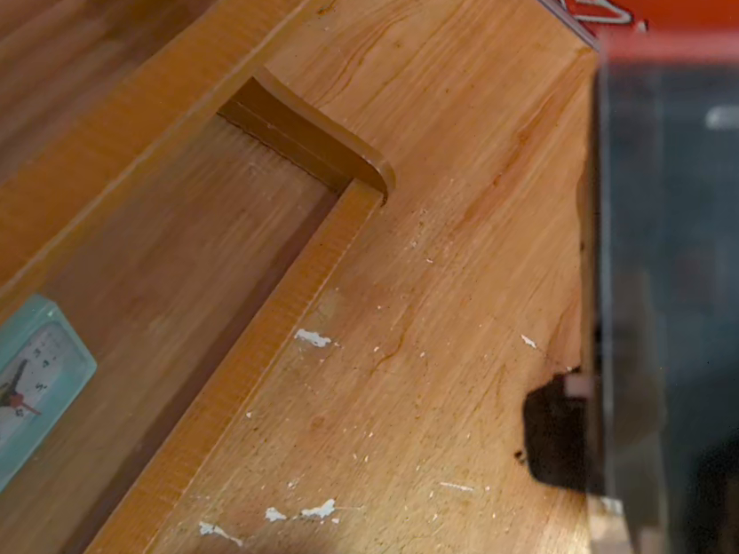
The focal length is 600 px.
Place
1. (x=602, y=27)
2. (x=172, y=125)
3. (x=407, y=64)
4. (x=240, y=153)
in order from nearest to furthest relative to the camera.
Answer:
(x=172, y=125) < (x=240, y=153) < (x=407, y=64) < (x=602, y=27)

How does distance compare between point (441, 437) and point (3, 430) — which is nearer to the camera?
point (3, 430)

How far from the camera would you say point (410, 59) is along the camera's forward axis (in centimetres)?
46.8

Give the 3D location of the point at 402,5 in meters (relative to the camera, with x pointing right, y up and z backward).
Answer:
(0.032, 0.195, -0.493)

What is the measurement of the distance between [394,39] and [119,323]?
0.272 metres

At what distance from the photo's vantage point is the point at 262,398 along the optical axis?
0.331 metres

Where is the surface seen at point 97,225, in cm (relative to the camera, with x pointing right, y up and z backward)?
(-6.8, 1.2, -18.8)

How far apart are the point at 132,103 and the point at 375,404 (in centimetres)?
19.2

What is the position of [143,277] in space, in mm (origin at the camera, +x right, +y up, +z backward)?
(-106, -2, -346)

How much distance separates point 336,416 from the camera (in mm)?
333

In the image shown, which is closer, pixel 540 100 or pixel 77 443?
pixel 77 443

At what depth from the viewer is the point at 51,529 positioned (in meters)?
0.287

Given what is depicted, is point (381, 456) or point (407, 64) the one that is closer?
point (381, 456)

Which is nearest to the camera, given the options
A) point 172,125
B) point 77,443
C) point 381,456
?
point 172,125

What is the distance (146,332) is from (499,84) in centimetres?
31.0

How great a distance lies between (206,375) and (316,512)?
8.4 centimetres

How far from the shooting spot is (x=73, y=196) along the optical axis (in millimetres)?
184

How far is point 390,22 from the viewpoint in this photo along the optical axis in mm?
481

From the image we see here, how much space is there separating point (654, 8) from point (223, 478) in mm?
552

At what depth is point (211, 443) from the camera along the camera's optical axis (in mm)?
293

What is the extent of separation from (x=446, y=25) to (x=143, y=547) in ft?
1.313

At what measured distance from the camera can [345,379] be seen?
0.344 meters

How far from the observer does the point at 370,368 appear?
35.0 cm
